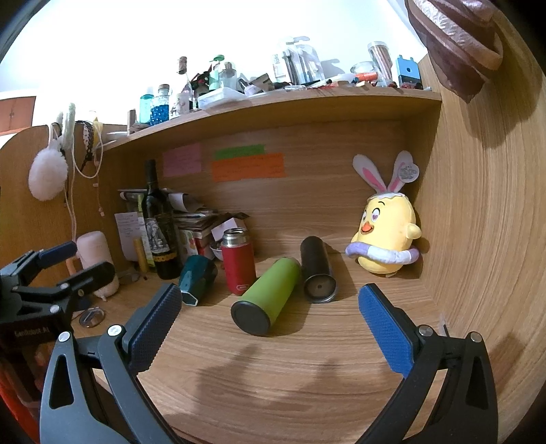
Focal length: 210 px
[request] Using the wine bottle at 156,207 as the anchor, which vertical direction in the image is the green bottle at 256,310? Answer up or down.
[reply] down
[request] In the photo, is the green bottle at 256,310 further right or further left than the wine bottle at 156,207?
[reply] right
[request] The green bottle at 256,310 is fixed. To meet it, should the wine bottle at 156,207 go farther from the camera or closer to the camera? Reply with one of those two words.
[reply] closer
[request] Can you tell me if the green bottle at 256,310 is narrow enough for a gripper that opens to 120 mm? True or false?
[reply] True
